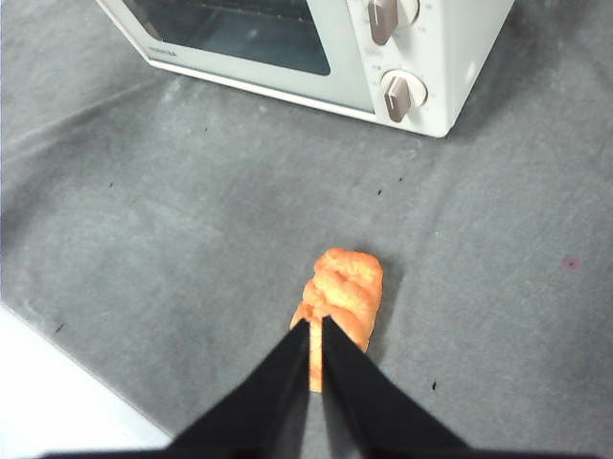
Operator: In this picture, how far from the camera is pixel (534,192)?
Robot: That's 34.2 cm.
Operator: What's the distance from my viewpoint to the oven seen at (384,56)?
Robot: Somewhere near 29.3 cm.
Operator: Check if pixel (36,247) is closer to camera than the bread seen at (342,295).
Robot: Nope.
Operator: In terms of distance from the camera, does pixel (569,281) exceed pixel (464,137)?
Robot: Nope.
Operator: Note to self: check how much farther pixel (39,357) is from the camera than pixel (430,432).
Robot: Pixel (39,357) is farther by 33.8 cm.
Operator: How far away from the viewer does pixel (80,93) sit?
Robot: Its depth is about 56.6 cm.
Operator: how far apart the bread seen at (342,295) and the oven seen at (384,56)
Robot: approx 17.0 cm
